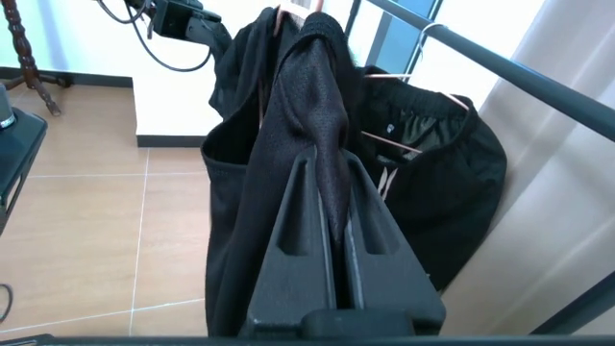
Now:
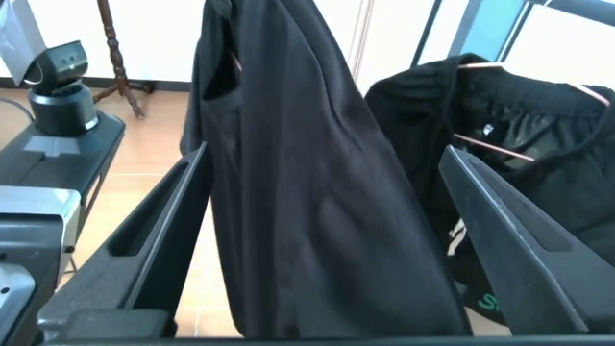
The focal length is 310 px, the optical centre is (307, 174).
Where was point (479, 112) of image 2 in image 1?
[382, 114]
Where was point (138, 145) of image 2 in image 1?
[54, 144]
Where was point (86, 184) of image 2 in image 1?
[6, 185]
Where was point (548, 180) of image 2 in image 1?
[432, 169]
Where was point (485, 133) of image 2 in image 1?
[388, 131]
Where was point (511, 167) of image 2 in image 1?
[408, 159]
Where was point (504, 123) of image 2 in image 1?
[401, 123]
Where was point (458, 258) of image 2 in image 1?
hidden
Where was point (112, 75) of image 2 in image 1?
[17, 65]
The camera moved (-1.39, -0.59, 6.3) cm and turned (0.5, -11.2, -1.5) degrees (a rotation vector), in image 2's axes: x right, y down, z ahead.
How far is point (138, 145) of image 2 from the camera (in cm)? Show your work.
Match in image 1: (54, 144)
Lens distortion: small
With the camera's turn undone = (54, 144) rotated by (-0.5, 11.2, 1.5) degrees = (143, 145)
Disparity in x = 143 - 138 = 5 px, too small to triangulate
Depth by eye ≈ 171.7 cm
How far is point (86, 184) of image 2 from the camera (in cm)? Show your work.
Match in image 1: (6, 185)
Lens distortion: too large to triangulate
Depth by eye ≈ 43.8 cm
